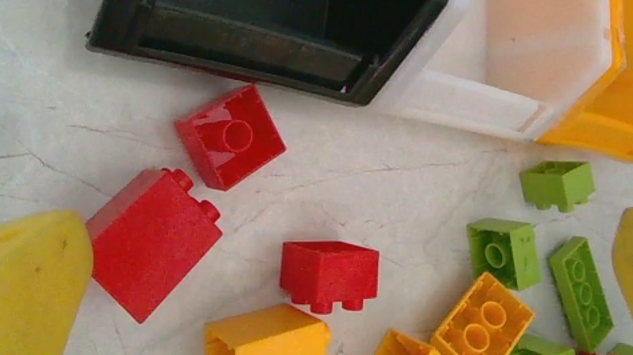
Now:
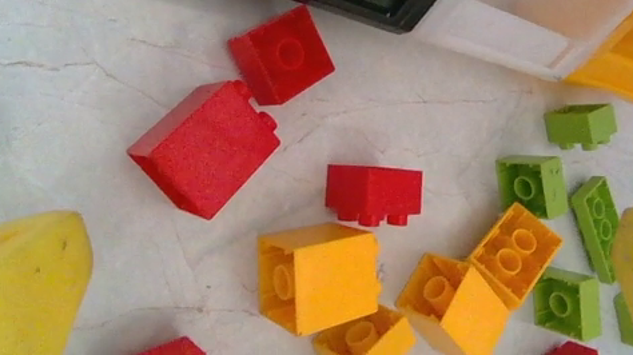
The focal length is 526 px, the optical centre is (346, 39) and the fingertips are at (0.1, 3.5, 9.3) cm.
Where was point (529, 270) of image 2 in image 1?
[498, 346]
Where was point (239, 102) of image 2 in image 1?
[179, 193]
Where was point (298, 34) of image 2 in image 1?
[246, 114]
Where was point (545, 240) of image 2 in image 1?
[515, 314]
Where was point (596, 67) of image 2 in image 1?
[569, 127]
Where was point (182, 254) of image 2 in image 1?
[121, 349]
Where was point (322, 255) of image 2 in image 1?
[264, 351]
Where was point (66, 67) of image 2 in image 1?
out of view
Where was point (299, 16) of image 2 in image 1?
[248, 97]
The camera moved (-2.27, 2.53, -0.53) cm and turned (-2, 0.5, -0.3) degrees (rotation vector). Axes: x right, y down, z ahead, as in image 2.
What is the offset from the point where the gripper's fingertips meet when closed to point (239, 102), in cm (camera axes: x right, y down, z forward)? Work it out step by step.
Match in image 1: (179, 193)
Lens distortion: small
With the camera's turn undone = (179, 193) rotated by (2, -0.5, 0.3) degrees = (175, 173)
Parallax in y = 173 - 102 = 71 px
Pixels from centre = 173 - 39 = 134 px
Depth = (focal length * move down - pixels from centre * move ahead) / parallax = (526 * 2.53 - 134 * (-0.53)) / 71 = (1330.78 - (-71.02)) / 71 = 1401.8 / 71 = 19.7 cm
Right of the camera = (x - centre x) * depth / focal length = (239 - 346) * 19.7 / 526 = -4.0 cm
Down from the camera = (y - centre y) * depth / focal length = (102 - 39) * 19.7 / 526 = 2.4 cm
From the fingertips = (right, down, depth) - fingertips = (-4.0, 2.4, 19.7) - (0.1, 3.5, 9.3) = (-4.1, -1.1, 10.4) cm
Would the fingertips close on that exact spot? no
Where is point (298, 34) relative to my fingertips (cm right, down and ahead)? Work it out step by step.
Match in image 1: (246, 114)
Lens distortion: small
With the camera's turn undone = (246, 114) rotated by (2, -0.5, 0.3) degrees = (241, 95)
Parallax in y = 95 - 34 = 61 px
Pixels from centre = 95 - 39 = 56 px
Depth = (focal length * move down - pixels from centre * move ahead) / parallax = (526 * 2.53 - 56 * (-0.53)) / 61 = (1330.78 - (-29.68)) / 61 = 1360.46 / 61 = 22.3 cm
Right of the camera = (x - centre x) * depth / focal length = (298 - 346) * 22.3 / 526 = -2.0 cm
Down from the camera = (y - centre y) * depth / focal length = (34 - 39) * 22.3 / 526 = -0.2 cm
From the fingertips = (right, down, depth) - fingertips = (-2.0, -0.2, 22.3) - (0.1, 3.5, 9.3) = (-2.1, -3.7, 13.0) cm
Would the fingertips close on that exact spot? no
